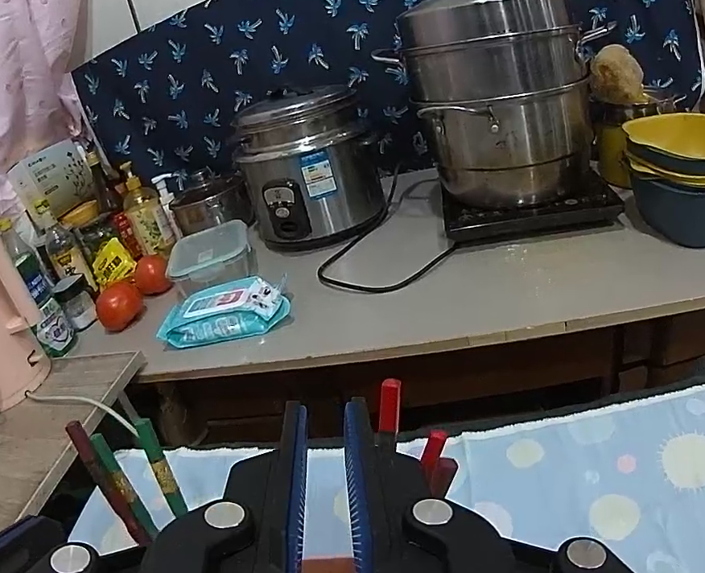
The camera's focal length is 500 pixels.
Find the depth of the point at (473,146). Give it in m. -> About 0.685 meters.
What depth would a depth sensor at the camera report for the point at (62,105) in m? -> That's 1.028 meters.
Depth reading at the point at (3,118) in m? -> Maybe 0.849 meters.
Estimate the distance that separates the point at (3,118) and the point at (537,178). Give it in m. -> They're about 1.061 meters apart.
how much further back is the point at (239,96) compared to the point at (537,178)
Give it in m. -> by 0.355 meters
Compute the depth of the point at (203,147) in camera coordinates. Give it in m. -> 1.139 meters or so.
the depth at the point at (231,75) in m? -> 1.015 meters, roughly.
